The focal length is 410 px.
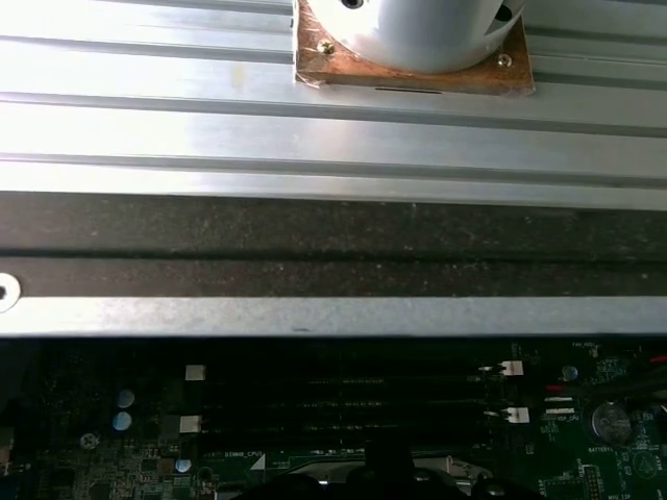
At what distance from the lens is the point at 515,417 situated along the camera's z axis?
0.181 m

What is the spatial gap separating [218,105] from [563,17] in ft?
0.860

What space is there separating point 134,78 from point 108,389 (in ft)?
0.599

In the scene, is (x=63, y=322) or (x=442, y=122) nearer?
(x=63, y=322)

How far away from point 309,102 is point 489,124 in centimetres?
11.8

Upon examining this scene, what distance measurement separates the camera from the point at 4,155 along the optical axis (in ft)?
0.747

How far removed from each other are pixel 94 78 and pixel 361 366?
0.756 feet

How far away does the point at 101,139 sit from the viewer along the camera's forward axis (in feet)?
0.779

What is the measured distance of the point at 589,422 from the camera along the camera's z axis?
19.8 centimetres

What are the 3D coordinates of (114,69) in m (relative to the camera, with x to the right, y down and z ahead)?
(-0.135, -0.114, 0.250)

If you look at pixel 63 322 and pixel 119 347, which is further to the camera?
pixel 119 347

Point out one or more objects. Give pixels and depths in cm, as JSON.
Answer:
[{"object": "brown plate", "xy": [312, 64], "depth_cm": 25.5}]

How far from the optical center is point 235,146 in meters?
0.246

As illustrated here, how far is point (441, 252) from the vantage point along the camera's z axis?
0.056m

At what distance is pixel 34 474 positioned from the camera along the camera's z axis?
170mm

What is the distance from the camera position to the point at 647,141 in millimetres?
280

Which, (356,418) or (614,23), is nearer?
(356,418)

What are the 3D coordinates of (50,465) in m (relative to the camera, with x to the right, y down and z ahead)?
(-0.120, 0.089, 0.172)
